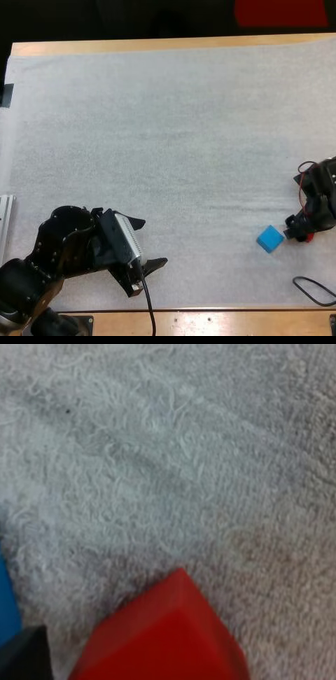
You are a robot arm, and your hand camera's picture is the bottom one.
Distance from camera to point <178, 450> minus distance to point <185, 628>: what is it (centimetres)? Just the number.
2.9

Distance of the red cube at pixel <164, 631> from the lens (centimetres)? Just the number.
11.6

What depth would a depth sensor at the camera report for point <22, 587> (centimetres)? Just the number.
15.2

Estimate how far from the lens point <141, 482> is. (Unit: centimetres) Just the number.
14.7

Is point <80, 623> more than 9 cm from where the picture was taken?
Yes

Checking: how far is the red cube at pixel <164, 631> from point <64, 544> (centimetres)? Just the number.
5.3

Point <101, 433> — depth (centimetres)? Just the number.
14.5

